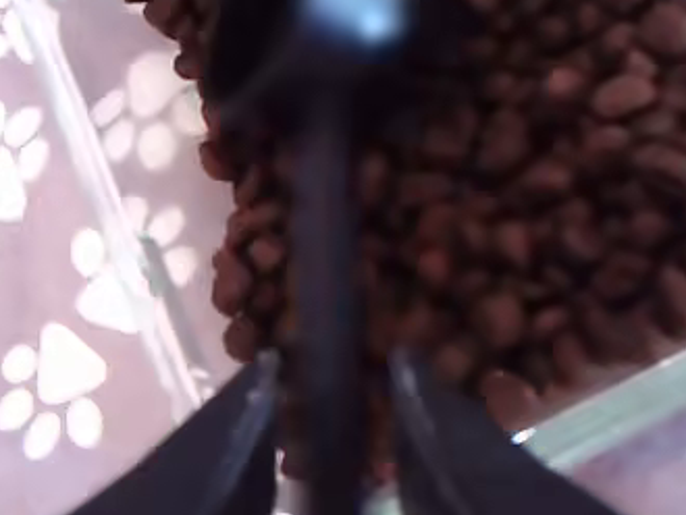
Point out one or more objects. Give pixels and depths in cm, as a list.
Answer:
- spoon [331, 21]: 15.1 cm
- cat food [578, 100]: 16.0 cm

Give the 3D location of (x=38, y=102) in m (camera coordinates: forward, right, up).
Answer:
(0.247, -0.082, 0.041)

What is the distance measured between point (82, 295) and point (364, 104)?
0.105m

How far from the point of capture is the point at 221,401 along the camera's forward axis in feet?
0.380

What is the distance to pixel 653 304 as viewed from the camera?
0.456 ft

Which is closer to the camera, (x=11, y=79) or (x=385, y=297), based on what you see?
(x=385, y=297)

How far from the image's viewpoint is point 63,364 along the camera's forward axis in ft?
0.754

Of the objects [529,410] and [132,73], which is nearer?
[529,410]

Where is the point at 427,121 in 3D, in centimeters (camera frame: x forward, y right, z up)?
(17.1, 1.5, 2.5)

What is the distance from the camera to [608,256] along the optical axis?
0.144m

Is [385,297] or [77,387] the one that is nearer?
[385,297]

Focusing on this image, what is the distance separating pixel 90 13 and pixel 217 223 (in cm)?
7.4

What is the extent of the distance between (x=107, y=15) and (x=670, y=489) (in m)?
0.176

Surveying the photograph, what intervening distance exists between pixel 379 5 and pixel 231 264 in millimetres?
54

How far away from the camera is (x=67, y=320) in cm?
23.2

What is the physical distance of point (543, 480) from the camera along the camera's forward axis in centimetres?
9.6

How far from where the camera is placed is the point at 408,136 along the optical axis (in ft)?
0.561

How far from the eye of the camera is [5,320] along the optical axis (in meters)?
0.238
